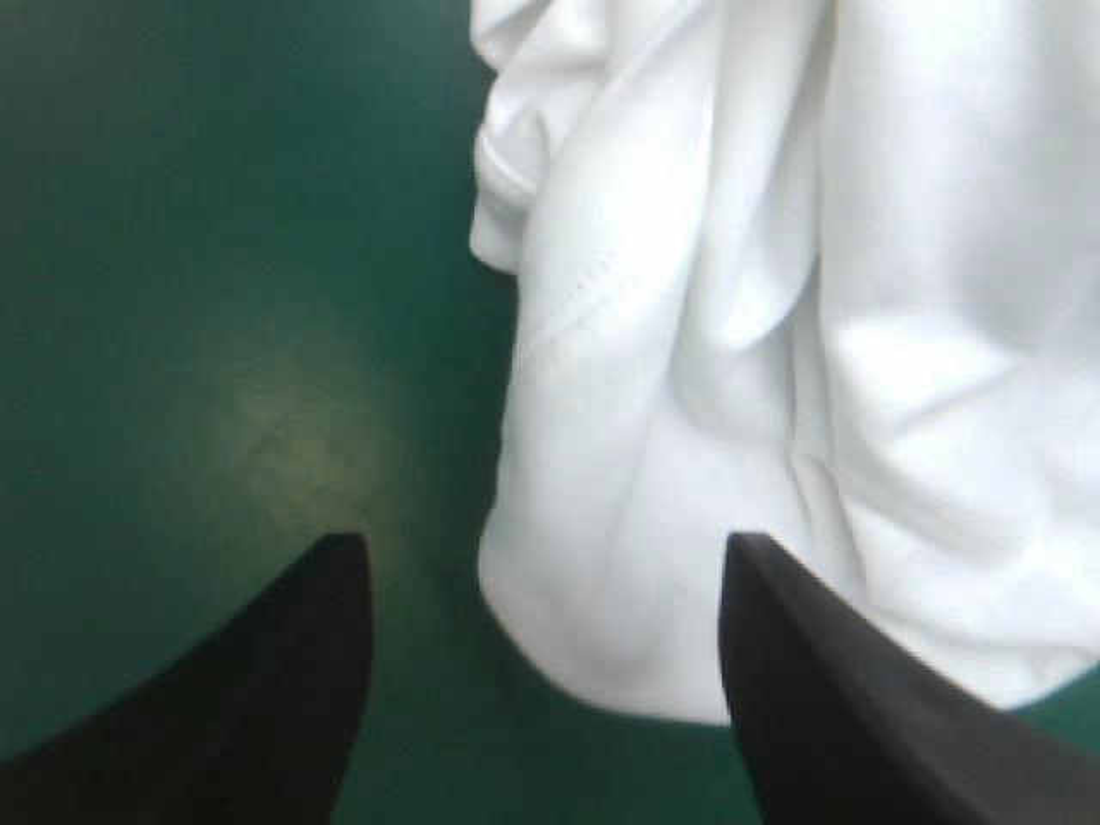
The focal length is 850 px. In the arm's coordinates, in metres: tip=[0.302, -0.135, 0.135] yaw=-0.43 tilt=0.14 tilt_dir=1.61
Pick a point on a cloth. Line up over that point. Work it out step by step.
Cloth: pixel (796, 227)
Where the gripper would land: (559, 533)
Offset right in the picture ≈ 0.038 m
Offset up in the picture ≈ 0.048 m
Picture right, in the arm's axes = (cos(yaw), sin(yaw)) = (cos(-0.43), sin(-0.43)) = (0.909, -0.417)
Picture up, in the arm's axes = (-sin(yaw), cos(yaw)) = (0.417, 0.909)
Move = offset right × picture right + offset up × picture up = 0.038 × (0.909, -0.417) + 0.048 × (0.417, 0.909) = (0.055, 0.028) m
Target = tip + move = (0.302, -0.135) + (0.055, 0.028) = (0.357, -0.107) m
Distance to move = √(0.055² + 0.028²) = 0.062 m
Lined up before moving (within 0.02 m)? 0.062 ≥ 0.02, so no
